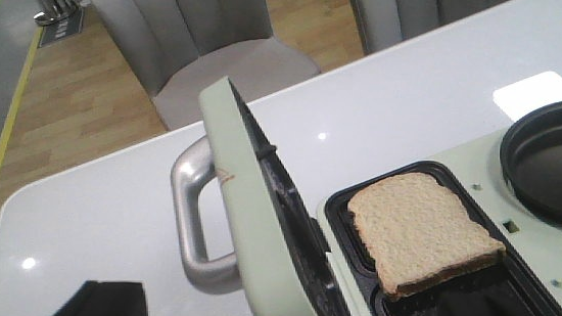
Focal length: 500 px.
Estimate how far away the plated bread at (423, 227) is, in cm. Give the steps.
Physical size ~ 9.6 cm
Opposite edges: (369, 251), (465, 209)
Size in the image = sqrt((465 - 369)**2 + (251 - 209)**2) = 105 px
Distance from the camera = focal length * physical size / size in the image = 500 * 9.6 / 105 = 45.7 cm
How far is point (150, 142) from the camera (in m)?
0.808
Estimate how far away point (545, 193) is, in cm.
47.2
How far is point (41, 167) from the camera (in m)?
2.356
